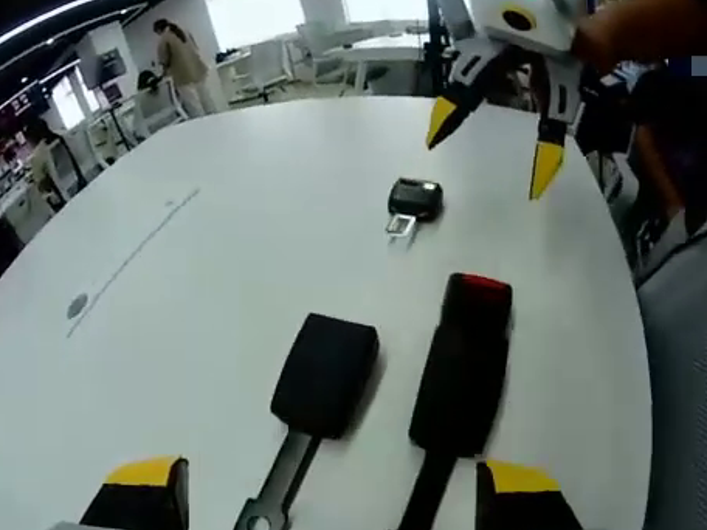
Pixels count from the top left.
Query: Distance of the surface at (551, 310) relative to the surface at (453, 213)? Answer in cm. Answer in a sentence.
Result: In the real scene, the surface at (453, 213) and the surface at (551, 310) are separated by 14.4 cm, point to point.
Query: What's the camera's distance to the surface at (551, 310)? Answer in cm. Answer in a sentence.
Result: The range from the camera to the surface at (551, 310) is 23.2 cm.
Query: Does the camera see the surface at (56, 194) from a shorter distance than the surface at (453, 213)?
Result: No.
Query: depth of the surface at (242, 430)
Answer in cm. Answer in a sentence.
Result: Along the camera's viewing axis, the surface at (242, 430) is 19.1 cm out.
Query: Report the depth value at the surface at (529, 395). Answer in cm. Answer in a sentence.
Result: The surface at (529, 395) appears at a camera distance of 18.7 cm.
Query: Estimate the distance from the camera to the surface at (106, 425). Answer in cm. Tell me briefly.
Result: The scene depth at the surface at (106, 425) is 19.4 cm.
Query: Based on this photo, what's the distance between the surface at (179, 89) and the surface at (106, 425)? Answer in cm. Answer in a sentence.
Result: The segment joining the surface at (179, 89) and the surface at (106, 425) has a length of 342.1 cm.
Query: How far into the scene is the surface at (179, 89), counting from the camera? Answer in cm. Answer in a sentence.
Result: The distance from the camera to the surface at (179, 89) is 260.1 cm.
